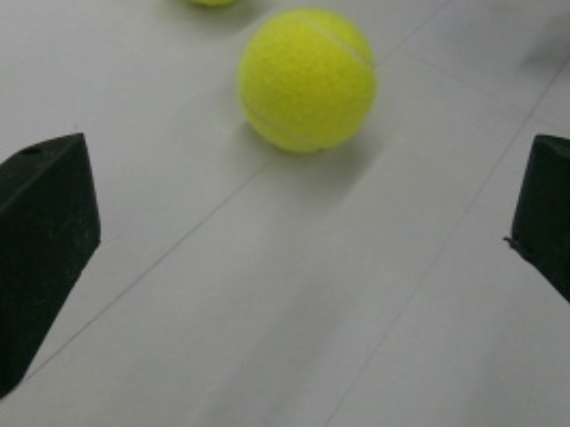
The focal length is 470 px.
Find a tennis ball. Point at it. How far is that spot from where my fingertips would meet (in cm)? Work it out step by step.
Where the fingertips would meet: at (296, 175), depth ≈ 10.8 cm
Tennis ball: at (305, 67), depth ≈ 19.4 cm
Forward = object depth − fingertip depth = 19.4 − 10.8 = 8.6 cm
Right of the fingertips ≈ 0.8 cm
Down from the fingertips ≈ -4.9 cm
Total distance = √(forward² + right² + down²) = √(8.6² + 0.8² + (-4.9)²) = 9.9 cm
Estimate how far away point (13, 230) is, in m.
0.069
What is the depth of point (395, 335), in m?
0.185
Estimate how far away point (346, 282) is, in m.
0.197
